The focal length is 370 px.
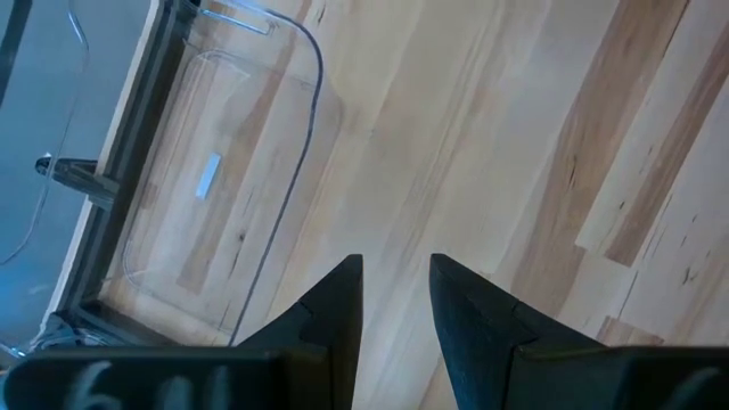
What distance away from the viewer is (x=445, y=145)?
29.3 cm

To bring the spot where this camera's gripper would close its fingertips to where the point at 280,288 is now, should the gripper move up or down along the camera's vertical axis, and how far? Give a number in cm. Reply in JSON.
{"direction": "down", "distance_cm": 5.0}

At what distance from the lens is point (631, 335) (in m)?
0.278

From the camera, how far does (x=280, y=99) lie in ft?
1.022

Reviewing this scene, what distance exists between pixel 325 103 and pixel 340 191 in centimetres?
7.5

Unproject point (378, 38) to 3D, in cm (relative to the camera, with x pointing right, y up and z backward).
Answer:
(0.9, 13.8, -29.8)

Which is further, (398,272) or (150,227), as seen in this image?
(150,227)

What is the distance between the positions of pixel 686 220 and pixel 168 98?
0.430 m

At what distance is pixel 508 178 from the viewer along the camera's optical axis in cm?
28.7

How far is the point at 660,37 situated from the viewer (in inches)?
10.52

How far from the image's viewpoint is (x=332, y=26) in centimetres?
30.3

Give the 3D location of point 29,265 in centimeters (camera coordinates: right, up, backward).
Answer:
(-31.1, -5.3, -33.5)

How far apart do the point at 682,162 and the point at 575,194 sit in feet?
0.253

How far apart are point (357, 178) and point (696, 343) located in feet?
0.934

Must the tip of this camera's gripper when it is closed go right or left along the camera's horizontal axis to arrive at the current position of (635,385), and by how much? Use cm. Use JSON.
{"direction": "right", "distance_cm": 1.6}

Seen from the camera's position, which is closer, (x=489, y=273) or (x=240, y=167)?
(x=489, y=273)

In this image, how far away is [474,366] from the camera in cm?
7.4

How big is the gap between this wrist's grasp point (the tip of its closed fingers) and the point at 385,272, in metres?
0.198

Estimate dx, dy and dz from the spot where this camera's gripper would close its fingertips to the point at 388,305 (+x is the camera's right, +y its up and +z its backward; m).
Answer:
(0.008, -0.062, -0.196)

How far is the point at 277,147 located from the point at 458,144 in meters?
0.150

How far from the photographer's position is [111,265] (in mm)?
340

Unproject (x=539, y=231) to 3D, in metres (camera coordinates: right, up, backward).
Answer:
(0.134, -0.018, -0.285)

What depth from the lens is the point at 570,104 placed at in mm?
278

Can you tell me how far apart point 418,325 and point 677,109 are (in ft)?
0.828

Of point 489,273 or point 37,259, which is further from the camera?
point 37,259
